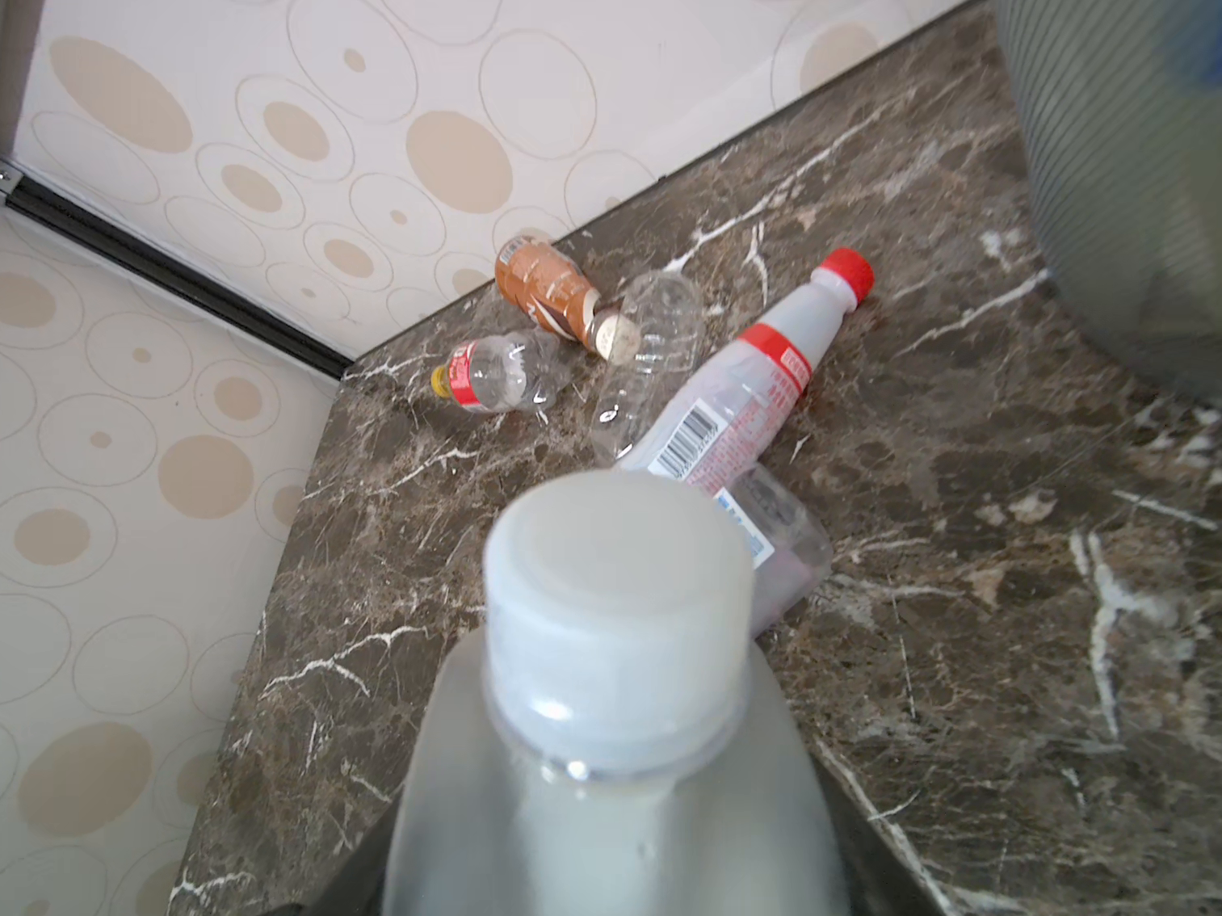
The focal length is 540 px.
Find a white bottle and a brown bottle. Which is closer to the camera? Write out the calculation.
White bottle: pixel (711, 434), depth ≈ 28.2 cm
Brown bottle: pixel (543, 283), depth ≈ 43.7 cm
Depths: 28.2 < 43.7
Closer to the camera: white bottle
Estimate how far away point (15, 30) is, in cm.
46.5
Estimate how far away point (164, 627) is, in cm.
66.2
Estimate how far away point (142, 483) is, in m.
0.667
